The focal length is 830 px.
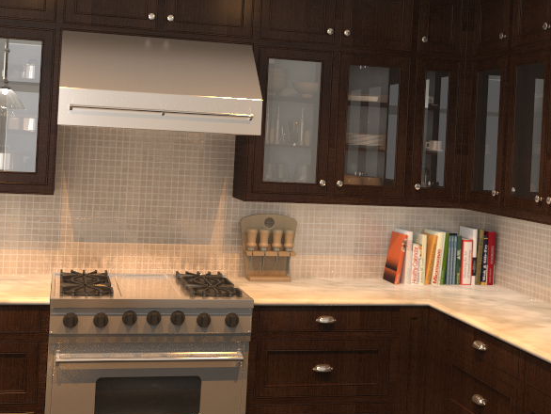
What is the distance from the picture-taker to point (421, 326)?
13.6ft

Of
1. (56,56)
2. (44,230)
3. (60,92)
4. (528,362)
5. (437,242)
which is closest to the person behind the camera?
(528,362)

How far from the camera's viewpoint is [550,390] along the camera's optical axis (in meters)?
3.16

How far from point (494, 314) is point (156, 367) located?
5.10 ft

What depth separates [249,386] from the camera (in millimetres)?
3967

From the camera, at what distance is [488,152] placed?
4241 millimetres

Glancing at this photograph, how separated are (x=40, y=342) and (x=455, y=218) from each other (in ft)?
7.91

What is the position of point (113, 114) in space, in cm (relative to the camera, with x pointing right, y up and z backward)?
(-73, 42, -370)

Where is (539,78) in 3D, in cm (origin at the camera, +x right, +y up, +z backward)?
(121, 59, -379)

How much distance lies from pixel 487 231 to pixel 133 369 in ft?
6.94

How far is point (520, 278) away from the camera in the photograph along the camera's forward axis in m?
4.49

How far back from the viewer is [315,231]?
4.62m

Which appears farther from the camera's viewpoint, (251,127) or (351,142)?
(351,142)

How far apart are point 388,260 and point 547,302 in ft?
2.86

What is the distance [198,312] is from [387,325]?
95cm

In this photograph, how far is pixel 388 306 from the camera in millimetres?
4111

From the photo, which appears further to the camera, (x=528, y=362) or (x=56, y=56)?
(x=56, y=56)

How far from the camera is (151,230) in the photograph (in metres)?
4.39

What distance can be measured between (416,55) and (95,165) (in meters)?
1.78

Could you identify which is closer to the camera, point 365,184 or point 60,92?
point 60,92

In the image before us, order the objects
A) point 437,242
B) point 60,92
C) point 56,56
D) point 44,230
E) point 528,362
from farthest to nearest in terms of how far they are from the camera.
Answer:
point 437,242
point 44,230
point 56,56
point 60,92
point 528,362

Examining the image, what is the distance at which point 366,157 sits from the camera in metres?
4.35

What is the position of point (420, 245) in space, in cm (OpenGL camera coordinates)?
(79, -20, -458)
